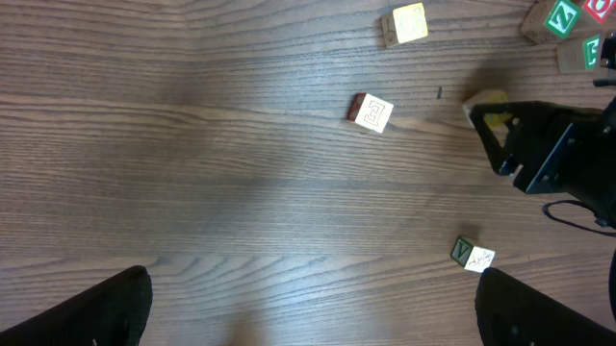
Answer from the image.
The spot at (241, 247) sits 35 cm from the camera.
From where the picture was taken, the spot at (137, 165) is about 31 cm away.
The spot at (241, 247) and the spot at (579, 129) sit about 32 cm from each other.
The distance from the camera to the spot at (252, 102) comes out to 31 cm.
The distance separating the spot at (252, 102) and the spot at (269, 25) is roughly 7 cm.
